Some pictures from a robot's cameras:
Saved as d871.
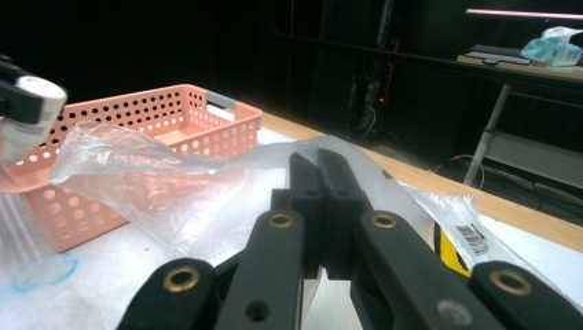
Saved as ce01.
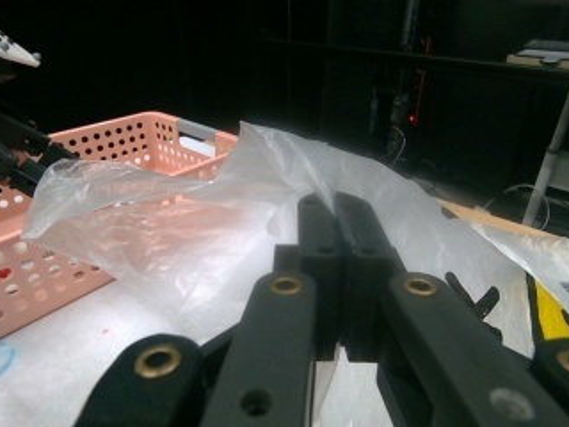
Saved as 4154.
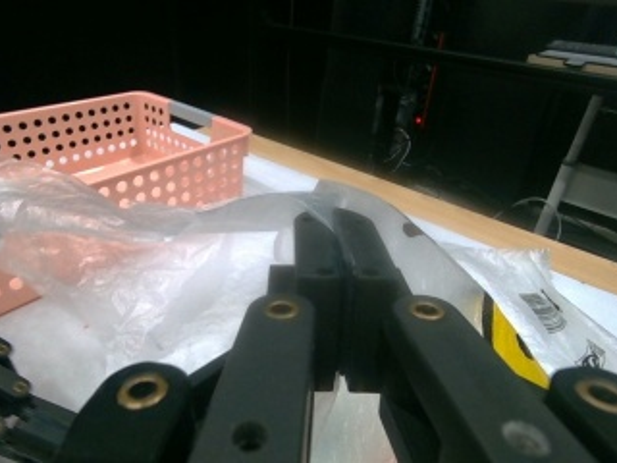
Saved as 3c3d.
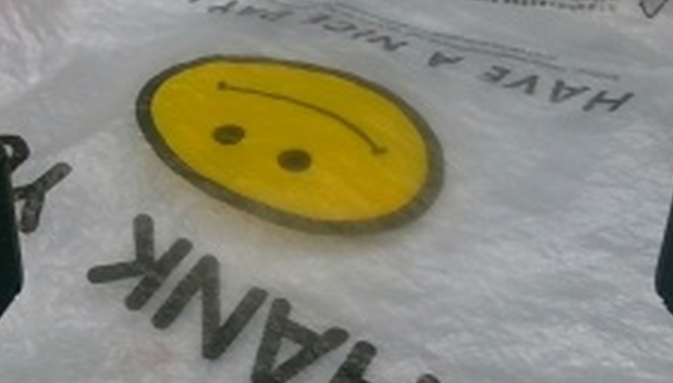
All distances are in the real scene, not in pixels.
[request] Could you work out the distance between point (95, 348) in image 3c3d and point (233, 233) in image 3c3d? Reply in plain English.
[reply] In the real scene, point (95, 348) in image 3c3d and point (233, 233) in image 3c3d are separated by 0.054 metres, point to point.
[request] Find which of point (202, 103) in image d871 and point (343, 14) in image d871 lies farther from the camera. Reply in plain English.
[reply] Checking point (202, 103) in image d871 against point (343, 14) in image d871, the farther from the camera turns out to be point (343, 14) in image d871.
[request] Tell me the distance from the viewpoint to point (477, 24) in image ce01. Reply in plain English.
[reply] Relative to the camera, point (477, 24) in image ce01 sits at a depth of 1.661 metres.
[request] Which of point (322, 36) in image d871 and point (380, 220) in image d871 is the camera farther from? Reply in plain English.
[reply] Of point (322, 36) in image d871 and point (380, 220) in image d871, the one sitting further away is point (322, 36) in image d871.
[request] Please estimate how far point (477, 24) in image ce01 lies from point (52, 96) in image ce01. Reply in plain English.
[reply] The straight-line distance between point (477, 24) in image ce01 and point (52, 96) in image ce01 is 1.677 metres.
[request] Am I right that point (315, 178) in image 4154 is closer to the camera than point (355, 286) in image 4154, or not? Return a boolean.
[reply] False
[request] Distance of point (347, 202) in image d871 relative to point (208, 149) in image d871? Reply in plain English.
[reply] A string stretched from point (208, 149) in image d871 to point (347, 202) in image d871 would measure 0.325 metres.
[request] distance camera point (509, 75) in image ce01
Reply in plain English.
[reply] The camera is separated from point (509, 75) in image ce01 by 0.896 metres.
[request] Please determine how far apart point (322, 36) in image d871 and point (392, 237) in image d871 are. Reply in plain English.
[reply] The distance separating point (322, 36) in image d871 and point (392, 237) in image d871 is roughly 1.435 metres.
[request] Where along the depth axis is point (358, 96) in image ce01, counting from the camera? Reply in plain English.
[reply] Point (358, 96) in image ce01 lies at roughly 1.587 metres from the camera.
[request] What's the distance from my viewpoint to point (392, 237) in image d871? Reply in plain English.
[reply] Along the camera's viewing axis, point (392, 237) in image d871 is 0.066 metres out.
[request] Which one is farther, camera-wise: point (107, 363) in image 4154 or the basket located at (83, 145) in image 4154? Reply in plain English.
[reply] Of point (107, 363) in image 4154 and the basket located at (83, 145) in image 4154, the one sitting further away is the basket located at (83, 145) in image 4154.
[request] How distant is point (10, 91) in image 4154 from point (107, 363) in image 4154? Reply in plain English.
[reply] From point (107, 363) in image 4154 to point (10, 91) in image 4154 it is 1.023 metres.
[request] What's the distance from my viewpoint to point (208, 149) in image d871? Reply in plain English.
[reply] From the look of it, point (208, 149) in image d871 is 0.380 metres from the camera.
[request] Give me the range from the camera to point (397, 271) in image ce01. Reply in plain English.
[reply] Point (397, 271) in image ce01 lies at roughly 0.079 metres from the camera.
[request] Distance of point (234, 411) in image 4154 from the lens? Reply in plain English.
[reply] Relative to the camera, point (234, 411) in image 4154 sits at a depth of 0.050 metres.
